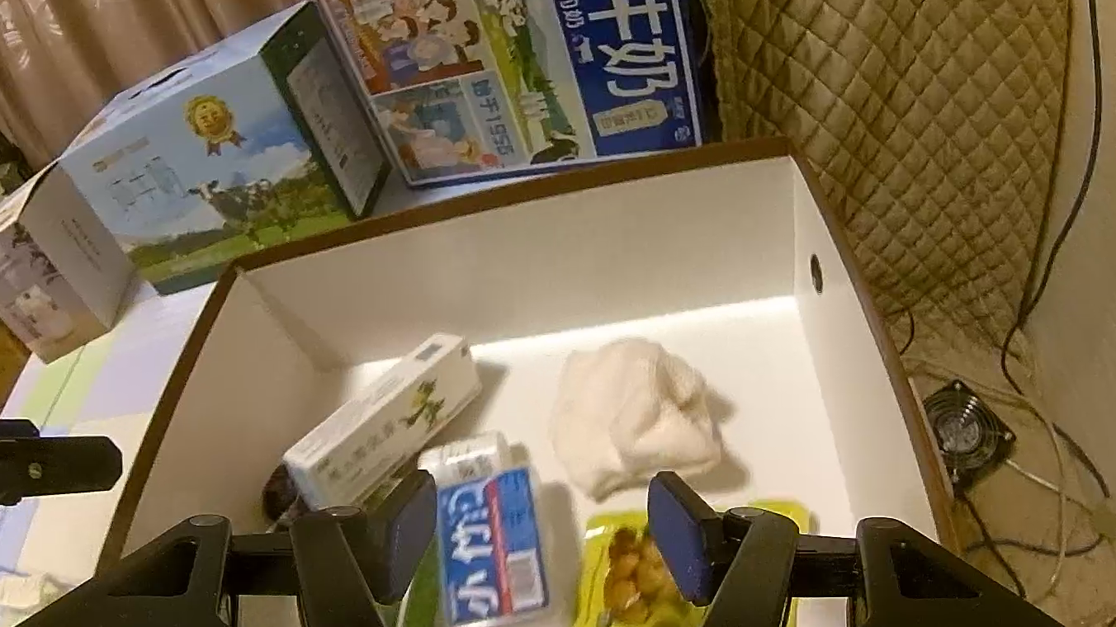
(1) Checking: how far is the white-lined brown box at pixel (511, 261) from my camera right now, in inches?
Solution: Looks like 13.8 in.
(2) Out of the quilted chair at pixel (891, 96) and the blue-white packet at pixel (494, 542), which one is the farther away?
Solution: The quilted chair, it's more distant.
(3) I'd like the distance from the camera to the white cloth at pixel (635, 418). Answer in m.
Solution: The camera is 0.282 m from the white cloth at pixel (635, 418).
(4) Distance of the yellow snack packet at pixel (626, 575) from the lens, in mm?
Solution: 267 mm.
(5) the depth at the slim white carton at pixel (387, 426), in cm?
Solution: Approximately 31.7 cm.
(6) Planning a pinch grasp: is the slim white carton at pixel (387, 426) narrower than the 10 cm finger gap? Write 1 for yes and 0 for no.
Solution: 1
